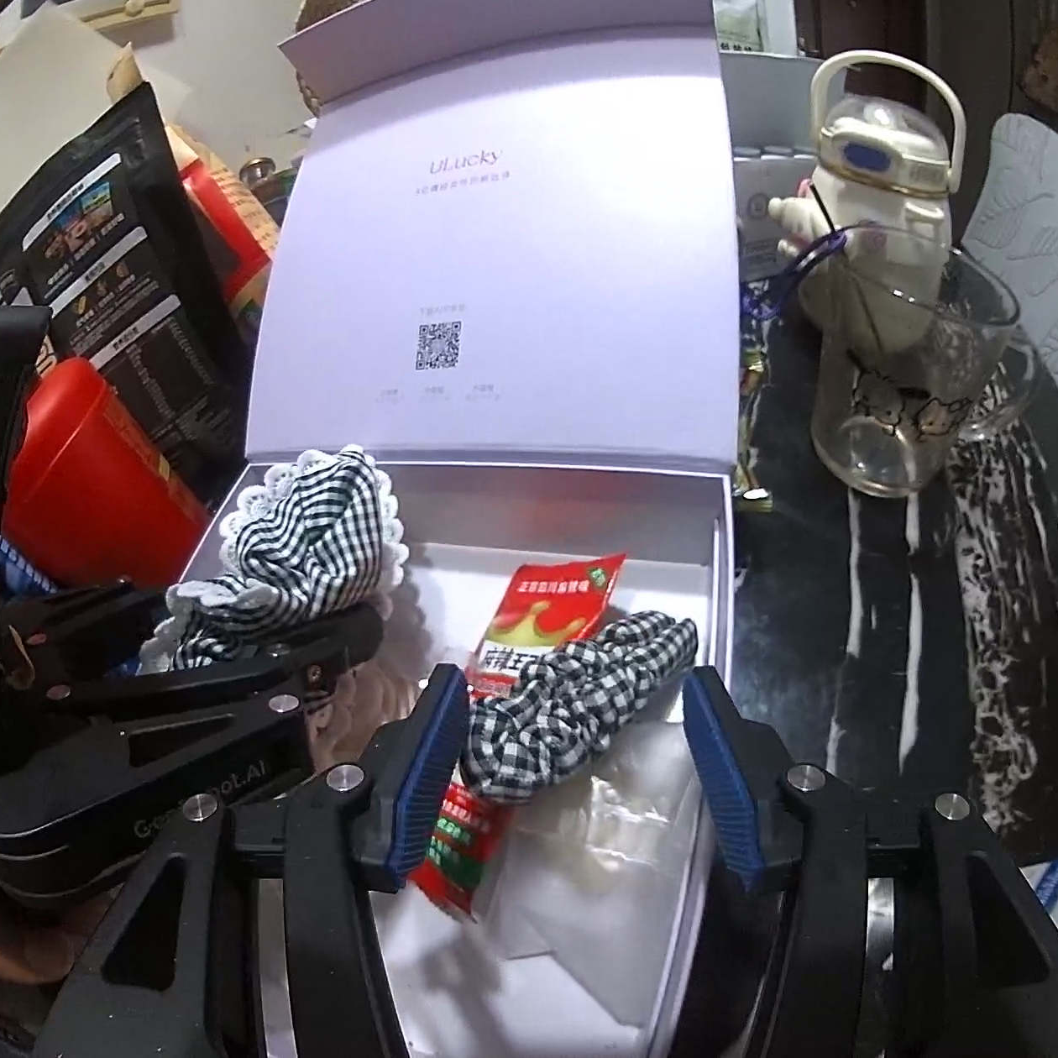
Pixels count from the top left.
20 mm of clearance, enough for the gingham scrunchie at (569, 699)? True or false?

False

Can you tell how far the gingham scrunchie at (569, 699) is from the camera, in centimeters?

Approximately 13.1 cm.

